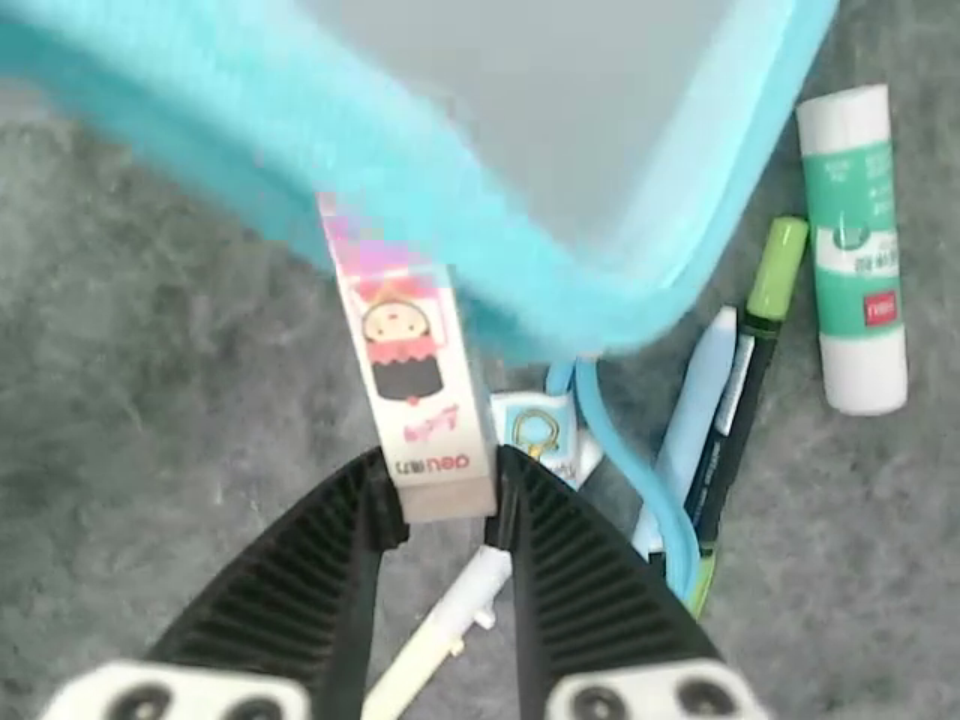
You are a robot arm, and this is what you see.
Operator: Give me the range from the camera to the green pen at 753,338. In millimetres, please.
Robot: 184
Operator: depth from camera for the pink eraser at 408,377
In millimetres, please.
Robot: 110
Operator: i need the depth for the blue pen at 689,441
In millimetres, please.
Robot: 193
